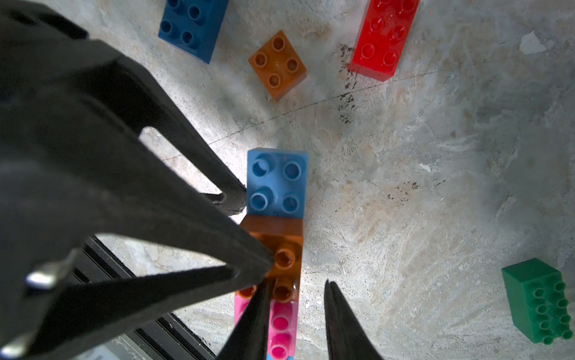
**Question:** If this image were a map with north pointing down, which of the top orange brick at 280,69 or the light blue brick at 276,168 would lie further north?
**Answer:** the light blue brick

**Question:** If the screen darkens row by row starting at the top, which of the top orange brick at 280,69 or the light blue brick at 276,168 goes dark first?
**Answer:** the top orange brick

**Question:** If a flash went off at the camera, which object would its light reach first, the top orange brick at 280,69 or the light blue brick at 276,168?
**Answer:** the light blue brick

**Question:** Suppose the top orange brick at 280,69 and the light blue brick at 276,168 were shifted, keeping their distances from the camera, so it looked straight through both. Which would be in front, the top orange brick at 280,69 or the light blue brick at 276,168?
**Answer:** the light blue brick

